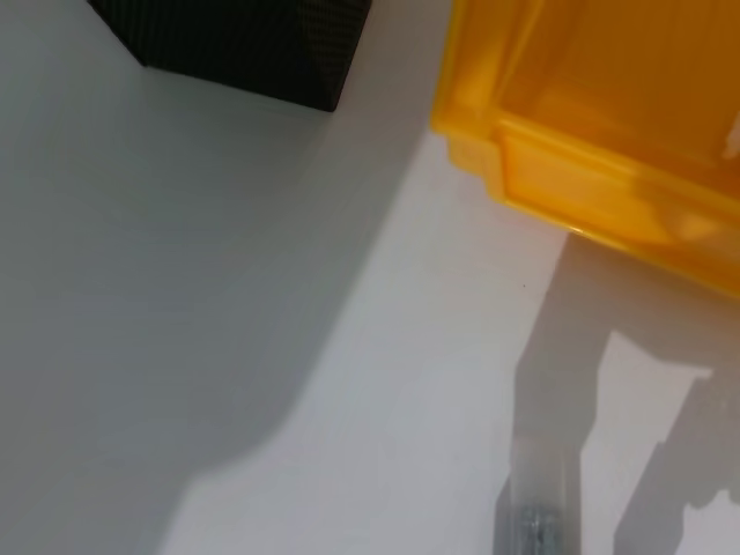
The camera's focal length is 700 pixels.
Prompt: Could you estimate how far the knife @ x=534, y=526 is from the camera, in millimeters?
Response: 191 mm.

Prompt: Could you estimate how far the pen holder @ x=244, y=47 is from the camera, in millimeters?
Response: 202 mm.

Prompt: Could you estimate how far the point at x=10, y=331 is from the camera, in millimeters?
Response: 223 mm.

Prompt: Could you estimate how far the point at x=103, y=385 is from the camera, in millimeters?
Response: 216 mm.

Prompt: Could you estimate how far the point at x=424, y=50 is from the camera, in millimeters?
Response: 230 mm.

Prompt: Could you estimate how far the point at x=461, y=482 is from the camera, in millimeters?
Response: 196 mm.

